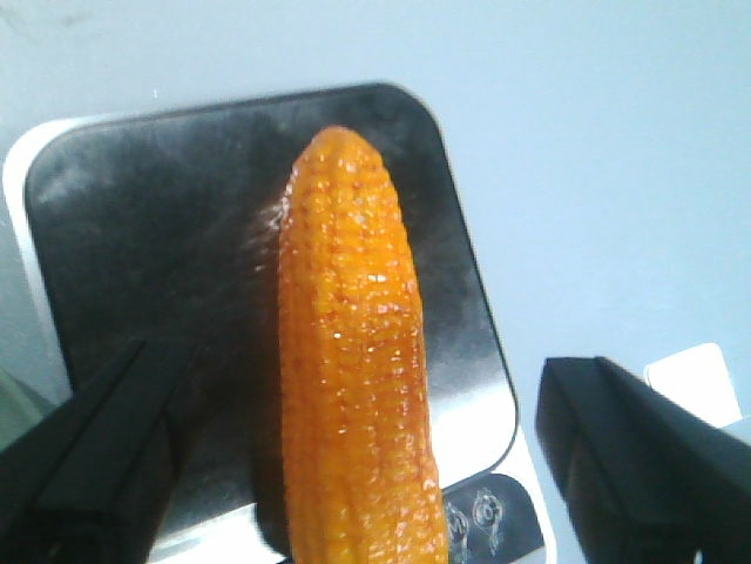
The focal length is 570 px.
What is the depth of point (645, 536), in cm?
7.0
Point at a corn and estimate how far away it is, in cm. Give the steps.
Pixel: (364, 499)
Edges: (281, 357), (422, 341)
Size in the image = √((422 − 281)² + (357 − 341)²) = 142 px
Real size ≈ 3.9 cm
Depth = focal length × real size / size in the image = 570 × 3.9 / 142 = 15.7 cm
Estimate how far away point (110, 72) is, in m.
0.213
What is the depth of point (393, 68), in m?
0.255
